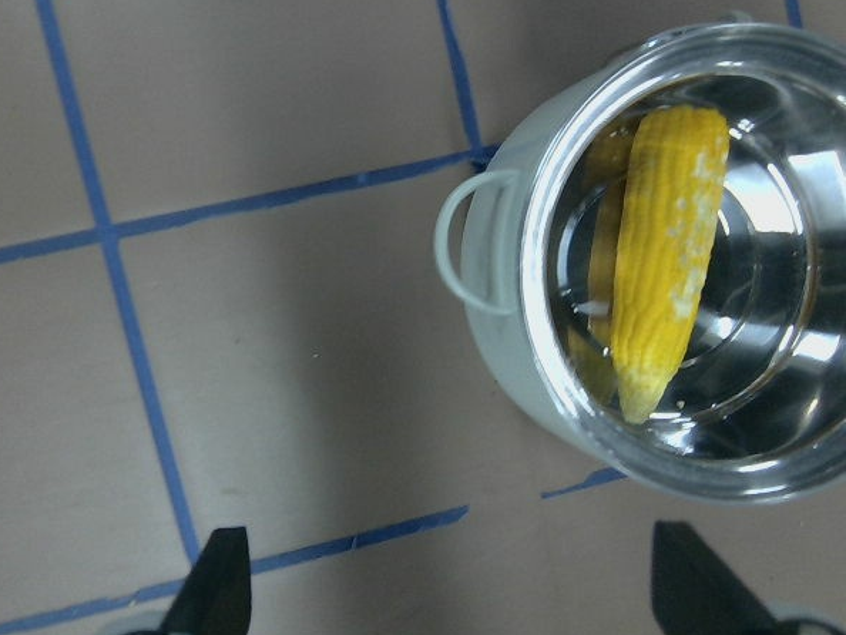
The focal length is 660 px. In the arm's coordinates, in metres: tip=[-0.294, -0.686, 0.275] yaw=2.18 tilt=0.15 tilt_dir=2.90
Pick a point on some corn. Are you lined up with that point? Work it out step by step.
Corn: at (677, 168)
Going straight down, the gripper lands at: (368, 384)
Offset right in the image ≈ 0.162 m
Offset up in the image ≈ 0.124 m
Image right, in the arm's axes = (cos(yaw), sin(yaw)) = (cos(2.18), sin(2.18)) = (-0.572, 0.820)
Image up, in the arm's axes = (-sin(yaw), cos(yaw)) = (-0.820, -0.572)
Move = offset right × image right + offset up × image up = 0.162 × (-0.572, 0.820) + 0.124 × (-0.820, -0.572) = (-0.194, 0.062) m
Target = tip + move = (-0.294, -0.686) + (-0.194, 0.062) = (-0.488, -0.624) m
Distance to move = √((-0.194)² + 0.062²) = 0.204 m
Lined up (within 0.02 m)? 0.204 ≥ 0.02, so no
